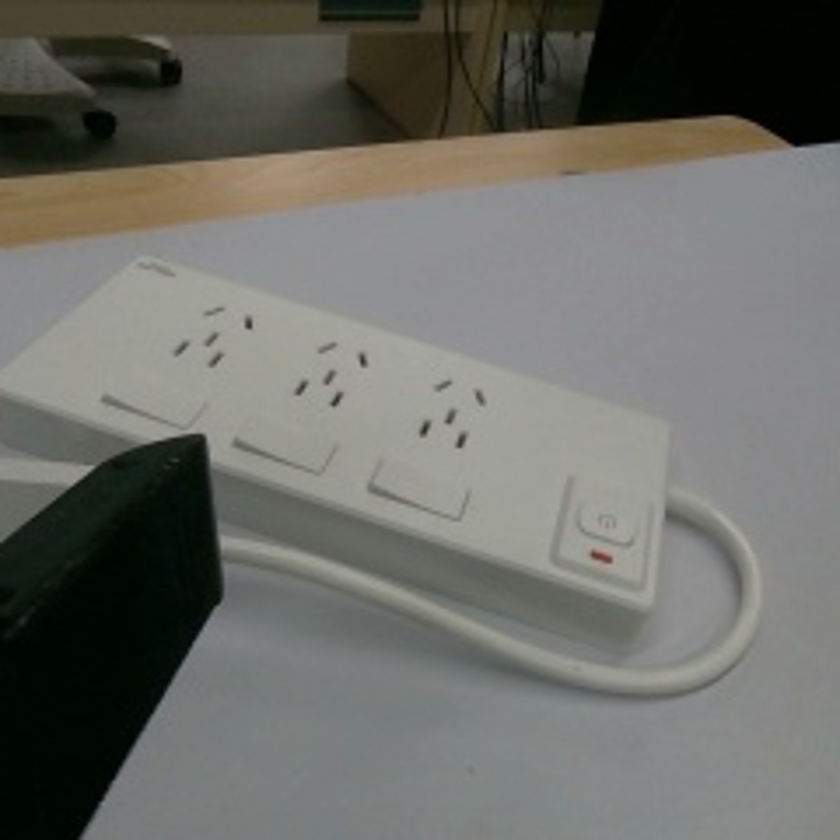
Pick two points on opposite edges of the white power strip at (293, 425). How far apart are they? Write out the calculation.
True size ≈ 20.9 cm
Endpoints: (36, 344), (660, 542)
Size in the image = √((660 − 36)² + (542 − 344)²) = 655 px
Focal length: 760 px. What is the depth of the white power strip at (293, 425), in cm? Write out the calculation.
Depth = focal length × true size ÷ size in the image = 760 × 20.9 ÷ 655 = 24.3 cm
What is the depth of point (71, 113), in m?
1.54
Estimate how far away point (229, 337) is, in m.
0.27
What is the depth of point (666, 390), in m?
0.33
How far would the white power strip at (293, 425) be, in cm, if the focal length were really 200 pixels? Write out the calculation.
Depth = focal length × true size ÷ size in the image = 200 × 20.9 ÷ 655 = 6.4 cm
